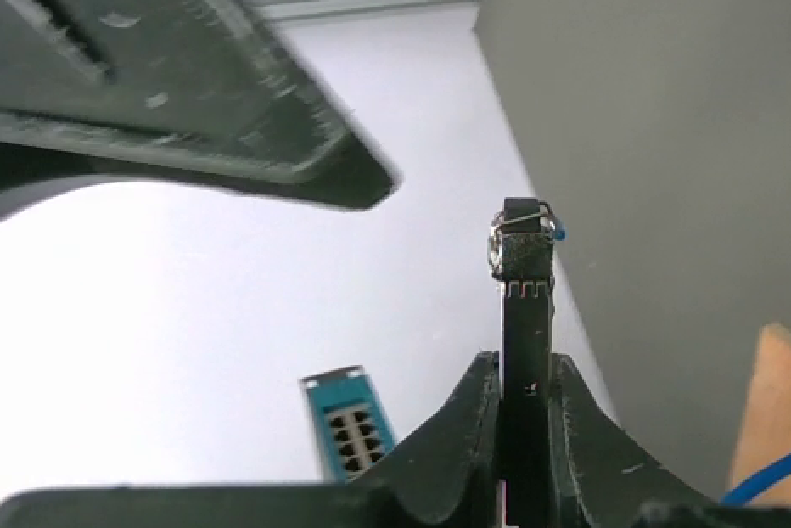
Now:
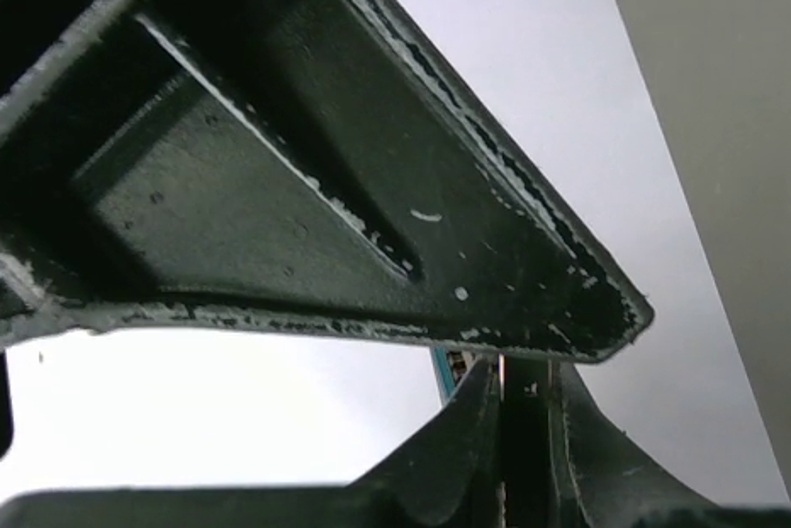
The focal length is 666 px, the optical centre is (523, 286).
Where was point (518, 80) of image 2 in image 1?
[404, 158]
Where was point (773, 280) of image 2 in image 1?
[646, 350]
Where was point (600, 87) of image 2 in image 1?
[482, 168]
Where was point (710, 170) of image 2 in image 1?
[586, 247]
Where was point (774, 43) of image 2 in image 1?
[641, 133]
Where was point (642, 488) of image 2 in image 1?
on the gripper
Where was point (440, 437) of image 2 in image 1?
on the gripper
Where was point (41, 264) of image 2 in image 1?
moved
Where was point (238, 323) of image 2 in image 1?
moved
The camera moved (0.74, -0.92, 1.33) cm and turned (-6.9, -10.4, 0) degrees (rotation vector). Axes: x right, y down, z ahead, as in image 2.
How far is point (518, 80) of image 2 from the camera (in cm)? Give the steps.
Same point in image 1: (404, 158)
Lens distortion: small
Without the rotation = (404, 158) rotated by (6.9, 10.4, 0) degrees = (525, 75)
Parallax in x = 525 − 518 = 7 px, too small to triangulate
Depth by eye ≈ 76.7 cm
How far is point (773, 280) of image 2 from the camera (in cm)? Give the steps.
Same point in image 1: (646, 350)
Lens distortion: small
Without the rotation = (646, 350) rotated by (6.9, 10.4, 0) degrees = (776, 271)
Parallax in y = 271 − 280 = -9 px, too small to triangulate
Depth by eye ≈ 60.8 cm
